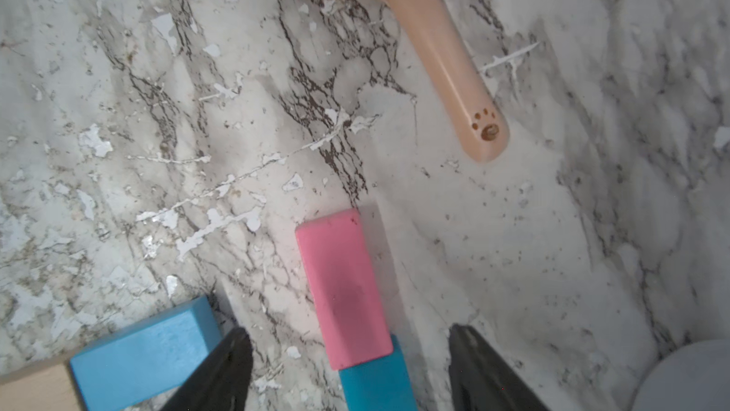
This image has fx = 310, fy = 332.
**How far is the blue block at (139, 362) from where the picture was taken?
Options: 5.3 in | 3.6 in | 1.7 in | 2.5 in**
5.3 in

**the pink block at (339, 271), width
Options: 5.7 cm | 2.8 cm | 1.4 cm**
2.8 cm

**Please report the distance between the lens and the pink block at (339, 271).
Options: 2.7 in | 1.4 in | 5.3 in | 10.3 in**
5.3 in

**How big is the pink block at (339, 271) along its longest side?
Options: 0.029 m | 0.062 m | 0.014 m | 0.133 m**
0.062 m

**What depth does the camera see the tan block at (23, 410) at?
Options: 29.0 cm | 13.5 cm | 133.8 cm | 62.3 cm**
13.5 cm

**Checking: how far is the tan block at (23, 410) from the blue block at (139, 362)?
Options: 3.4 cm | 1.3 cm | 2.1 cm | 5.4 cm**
5.4 cm

